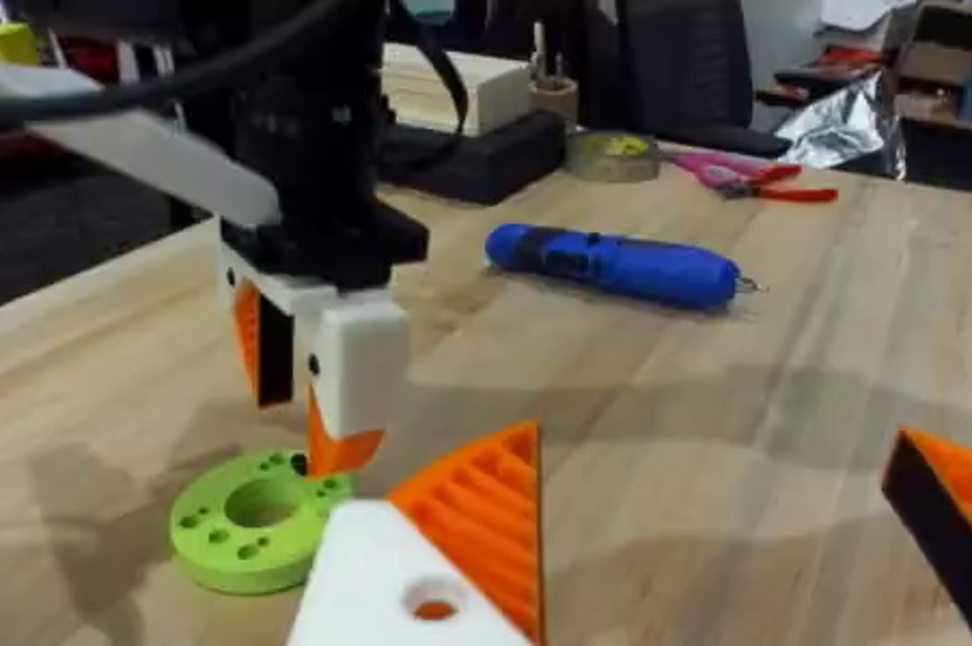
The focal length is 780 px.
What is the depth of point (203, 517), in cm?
37.9
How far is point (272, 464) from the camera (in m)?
0.414
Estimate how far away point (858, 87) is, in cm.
154.1
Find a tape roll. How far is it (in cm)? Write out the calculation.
Position in the image: (613, 156)
Opposite edges: (567, 157), (658, 157)
Size in the image = 658 − 567 = 91 px
Actual size ≈ 10.0 cm
Distance = focal length × actual size ÷ size in the image = 780 × 10.0 ÷ 91 = 85.7 cm
